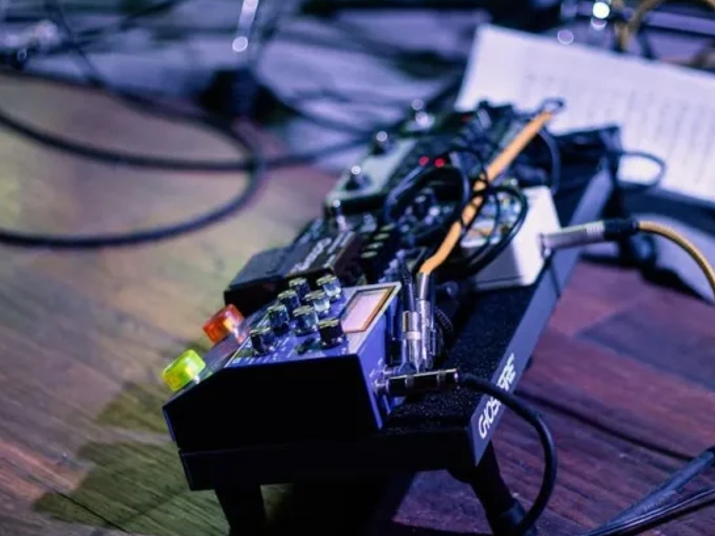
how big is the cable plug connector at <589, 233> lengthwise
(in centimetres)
approx. 8.0 cm
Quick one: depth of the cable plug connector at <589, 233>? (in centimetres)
approx. 128.3 cm
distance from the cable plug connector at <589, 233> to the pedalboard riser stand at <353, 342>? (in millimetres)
approx. 277 mm
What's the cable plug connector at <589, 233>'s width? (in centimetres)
approx. 1.8 cm
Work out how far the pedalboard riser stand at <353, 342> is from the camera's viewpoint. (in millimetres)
approx. 1090 mm
